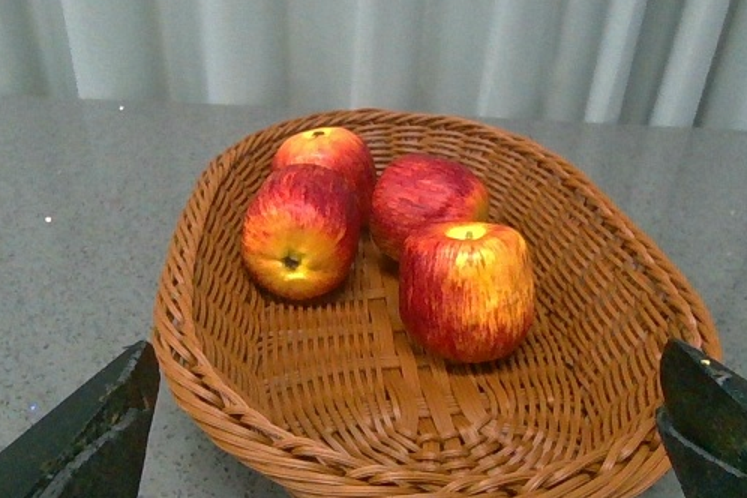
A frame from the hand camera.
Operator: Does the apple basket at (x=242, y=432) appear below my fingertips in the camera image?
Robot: Yes.
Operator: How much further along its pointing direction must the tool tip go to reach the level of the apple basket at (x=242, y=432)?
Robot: Something like 2.0 in.
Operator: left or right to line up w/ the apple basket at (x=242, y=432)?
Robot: Left, I think.
